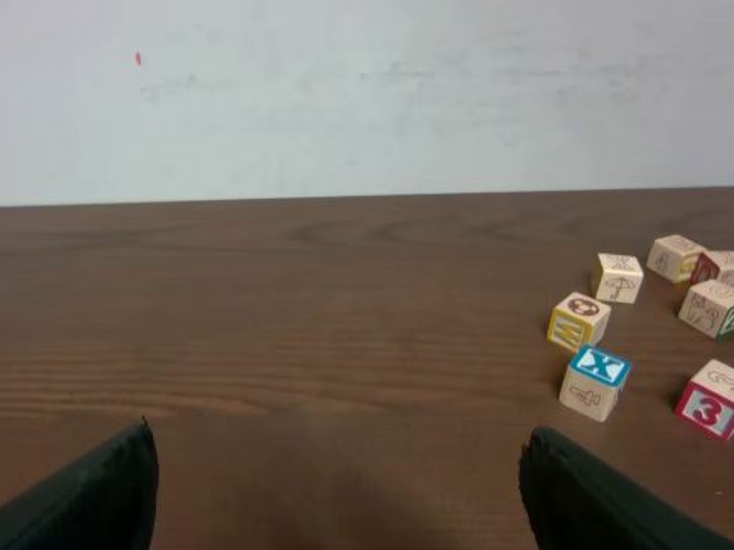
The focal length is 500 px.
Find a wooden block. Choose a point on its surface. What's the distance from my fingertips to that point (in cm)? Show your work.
Where the fingertips would meet: pixel (335, 451), depth ≈ 9.5 cm
Wooden block: pixel (578, 318), depth ≈ 34.5 cm
Ahead = object depth − fingertip depth = 34.5 − 9.5 = 25.0 cm
Right of the fingertips ≈ 16.7 cm
Down from the fingertips ≈ -0.4 cm
Total distance = √(ahead² + right² + down²) = √(25.0² + 16.7² + (-0.4)²) = 30.1 cm
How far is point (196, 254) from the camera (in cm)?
50.0
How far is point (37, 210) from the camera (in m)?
0.604
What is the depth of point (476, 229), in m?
0.528
